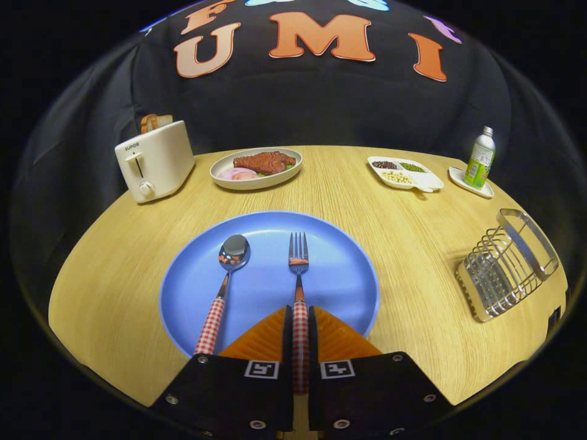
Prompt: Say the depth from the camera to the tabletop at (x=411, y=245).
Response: 0.224 meters.

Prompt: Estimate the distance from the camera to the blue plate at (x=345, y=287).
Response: 0.179 meters.

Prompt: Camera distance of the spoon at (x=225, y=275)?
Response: 0.200 meters.

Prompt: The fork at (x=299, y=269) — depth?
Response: 0.198 meters.

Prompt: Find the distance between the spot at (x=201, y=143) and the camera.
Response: 0.711 meters.

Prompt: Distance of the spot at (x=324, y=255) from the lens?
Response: 0.217 meters.

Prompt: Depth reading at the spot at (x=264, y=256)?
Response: 0.222 meters.

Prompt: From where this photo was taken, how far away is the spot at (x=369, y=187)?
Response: 0.357 meters.

